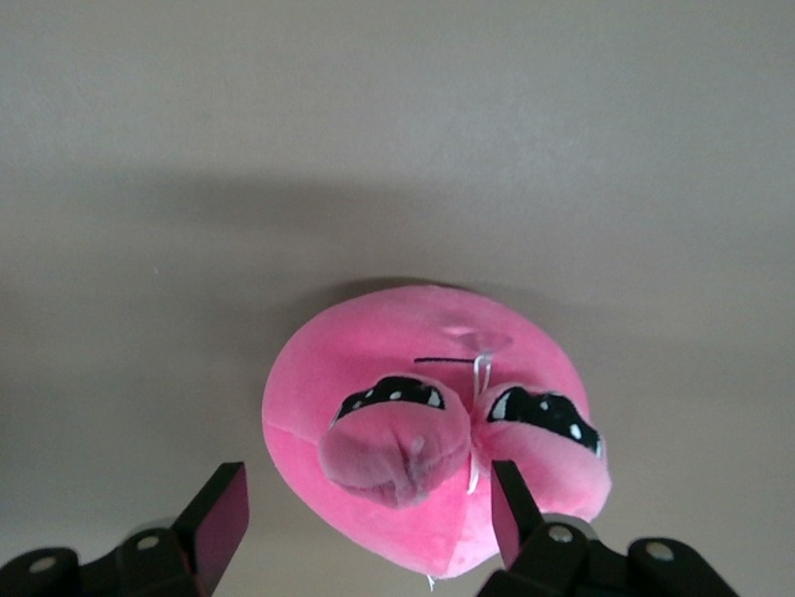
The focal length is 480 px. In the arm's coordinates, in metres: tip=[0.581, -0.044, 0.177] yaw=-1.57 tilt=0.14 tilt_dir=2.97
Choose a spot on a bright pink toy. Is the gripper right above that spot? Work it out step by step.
Bright pink toy: at (410, 386)
Where the gripper would land: (373, 436)
Gap right in the image ≈ 0.015 m
Gap up in the image ≈ 0.011 m
Image right, in the arm's axes = (cos(yaw), sin(yaw)) = (cos(-1.57), sin(-1.57)) = (0.001, -1.000)
Image up, in the arm's axes = (-sin(yaw), cos(yaw)) = (1.000, 0.001)
Move = gap right · image right + gap up · image up = 0.015 · (0.001, -1.000) + 0.011 · (1.000, 0.001) = (0.011, -0.015) m
Goal = tip + move = (0.581, -0.044) + (0.011, -0.015) = (0.592, -0.059) m
Distance to move = √(0.011² + (-0.015)²) = 0.019 m
Lined up (within 0.02 m)? 0.019 < 0.02, so yes
